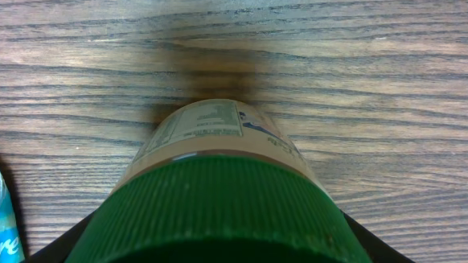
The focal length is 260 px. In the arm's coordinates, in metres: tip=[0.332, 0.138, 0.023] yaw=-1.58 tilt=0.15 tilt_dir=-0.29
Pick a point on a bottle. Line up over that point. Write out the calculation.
Bottle: at (216, 203)
Going straight down, the gripper lands at: (224, 171)
Gap right in the image: about -0.003 m
Gap up in the image: about 0.029 m (measured in the arm's xy plane; from this camera angle, the point appears below the landing spot)
Image right, in the arm's axes = (cos(yaw), sin(yaw)) = (cos(-1.58), sin(-1.58)) = (-0.009, -1.000)
Image up, in the arm's axes = (-sin(yaw), cos(yaw)) = (1.000, -0.009)
Move = gap right * image right + gap up * image up = -0.003 * (-0.009, -1.000) + 0.029 * (1.000, -0.009) = (0.029, 0.003) m
Goal = tip + move = (0.332, 0.138) + (0.029, 0.003) = (0.361, 0.141) m
Distance to move = sqrt(0.029^2 + 0.003^2) = 0.029 m
Already lined up (within 0.02 m)? 0.029 >= 0.02, so no
